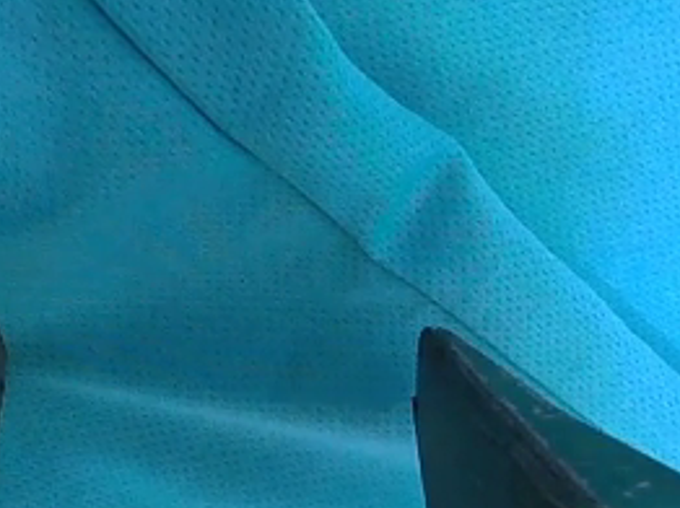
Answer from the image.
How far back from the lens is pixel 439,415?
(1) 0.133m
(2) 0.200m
(1) 0.133m
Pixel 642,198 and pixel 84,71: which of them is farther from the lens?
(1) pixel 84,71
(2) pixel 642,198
(2) pixel 642,198
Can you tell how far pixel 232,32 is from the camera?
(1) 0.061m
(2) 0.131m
(2) 0.131m
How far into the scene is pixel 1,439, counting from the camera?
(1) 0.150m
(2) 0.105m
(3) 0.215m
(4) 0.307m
(1) 0.150m
